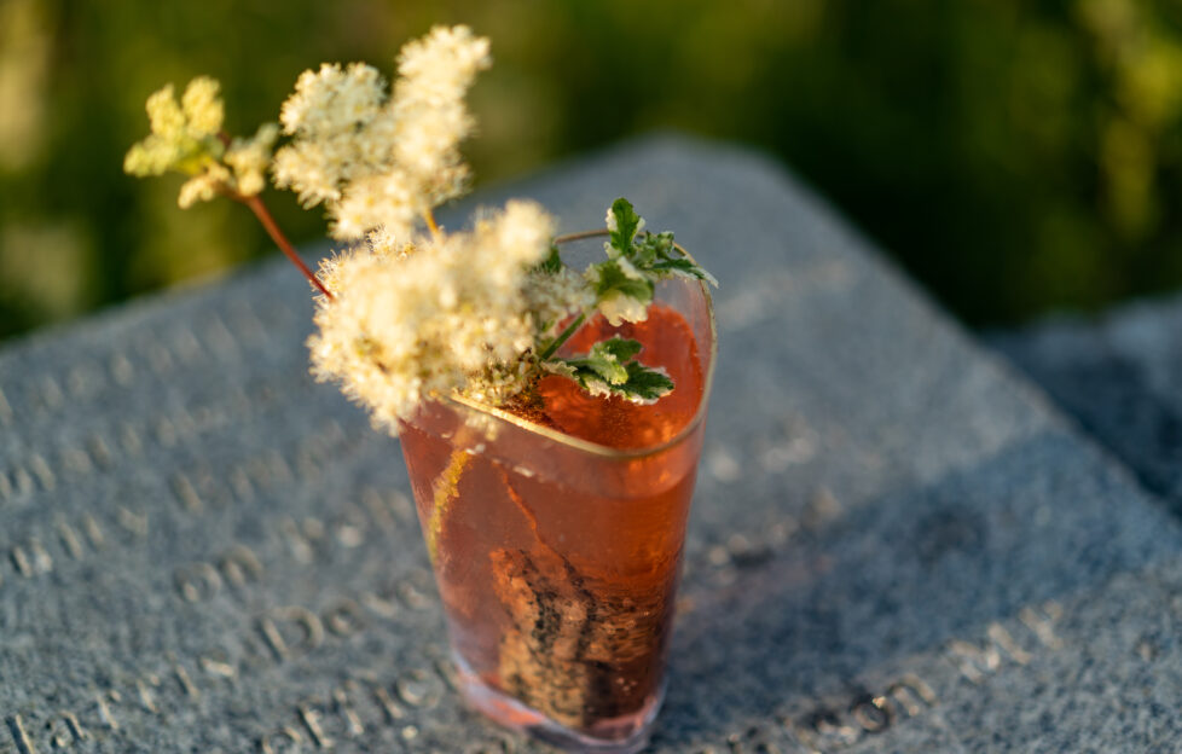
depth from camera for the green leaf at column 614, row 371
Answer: approx. 15.6 inches
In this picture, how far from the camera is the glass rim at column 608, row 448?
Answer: approx. 15.6 inches
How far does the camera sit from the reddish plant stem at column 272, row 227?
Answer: approx. 16.1 inches
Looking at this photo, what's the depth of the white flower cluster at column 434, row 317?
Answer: approx. 14.6 inches
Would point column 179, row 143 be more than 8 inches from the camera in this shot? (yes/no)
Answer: yes
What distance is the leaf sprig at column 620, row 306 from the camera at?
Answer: approx. 15.3 inches
